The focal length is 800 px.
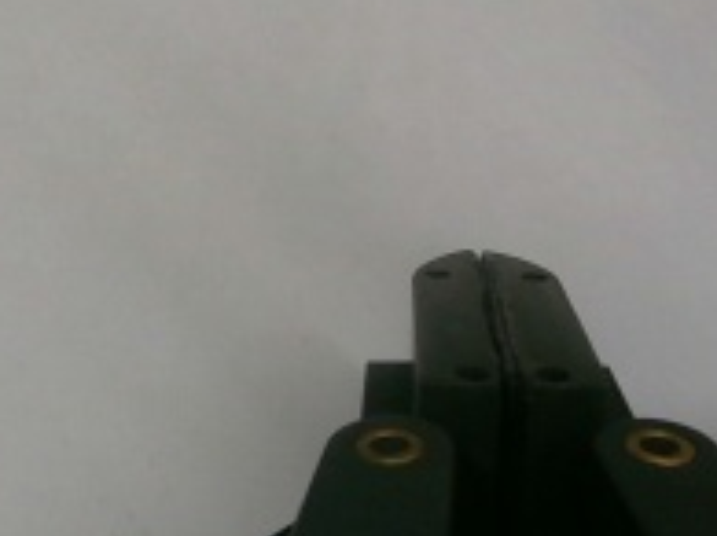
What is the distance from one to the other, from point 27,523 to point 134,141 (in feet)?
0.221

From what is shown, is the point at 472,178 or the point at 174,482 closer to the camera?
the point at 174,482

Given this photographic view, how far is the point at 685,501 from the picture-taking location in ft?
0.208

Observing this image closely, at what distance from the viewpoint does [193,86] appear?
153 mm

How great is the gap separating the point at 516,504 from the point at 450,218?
69 mm

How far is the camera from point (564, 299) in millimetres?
94

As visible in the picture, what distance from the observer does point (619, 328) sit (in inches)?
5.06

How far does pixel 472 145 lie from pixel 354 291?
38 mm

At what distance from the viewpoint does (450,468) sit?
2.69 inches

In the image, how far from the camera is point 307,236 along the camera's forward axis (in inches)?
5.39

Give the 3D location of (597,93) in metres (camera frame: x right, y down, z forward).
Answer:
(0.047, -0.034, 0.154)

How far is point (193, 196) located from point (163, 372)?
0.033 m

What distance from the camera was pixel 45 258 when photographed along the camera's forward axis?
5.29 inches

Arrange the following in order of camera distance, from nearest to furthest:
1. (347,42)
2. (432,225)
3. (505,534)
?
1. (505,534)
2. (432,225)
3. (347,42)

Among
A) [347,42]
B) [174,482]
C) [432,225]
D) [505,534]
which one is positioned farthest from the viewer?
[347,42]

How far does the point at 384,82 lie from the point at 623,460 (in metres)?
0.102

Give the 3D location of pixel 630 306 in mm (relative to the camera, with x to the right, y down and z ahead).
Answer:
(46, 7, 131)

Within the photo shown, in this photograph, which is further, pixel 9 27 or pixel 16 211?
pixel 9 27

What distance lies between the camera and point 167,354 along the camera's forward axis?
4.96 inches

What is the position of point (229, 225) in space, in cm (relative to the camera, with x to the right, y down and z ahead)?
(-2.1, -0.7, 13.8)

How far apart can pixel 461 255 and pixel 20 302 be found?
70mm

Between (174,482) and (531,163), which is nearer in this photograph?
(174,482)

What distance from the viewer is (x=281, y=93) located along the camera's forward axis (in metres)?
0.153
